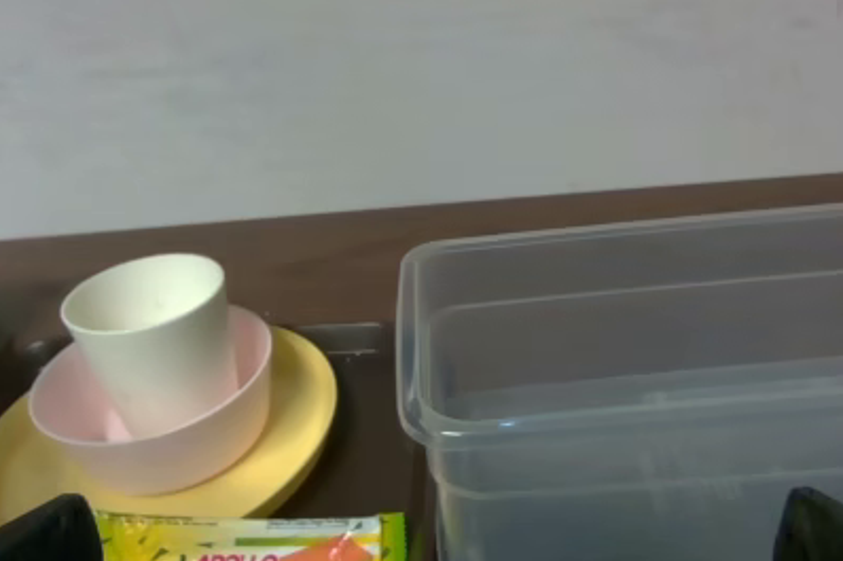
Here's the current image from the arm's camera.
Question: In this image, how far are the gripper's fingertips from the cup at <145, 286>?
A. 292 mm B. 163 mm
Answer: A. 292 mm

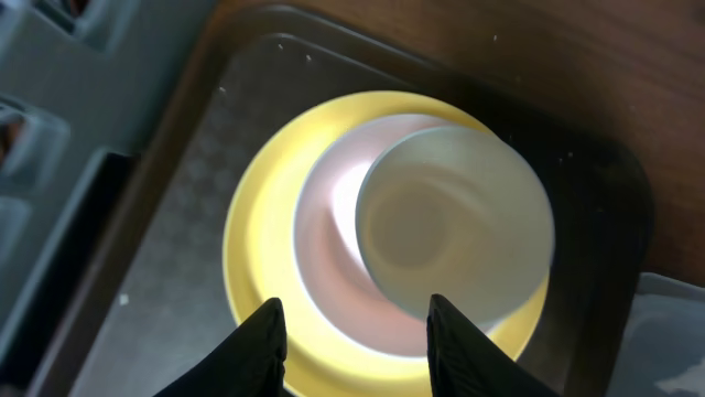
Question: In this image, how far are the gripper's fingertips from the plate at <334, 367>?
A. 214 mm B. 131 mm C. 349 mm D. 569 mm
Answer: B. 131 mm

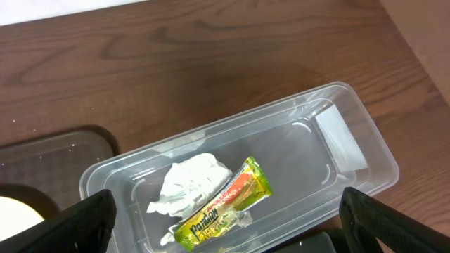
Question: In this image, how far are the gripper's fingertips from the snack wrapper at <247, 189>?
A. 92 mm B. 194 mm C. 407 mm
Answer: B. 194 mm

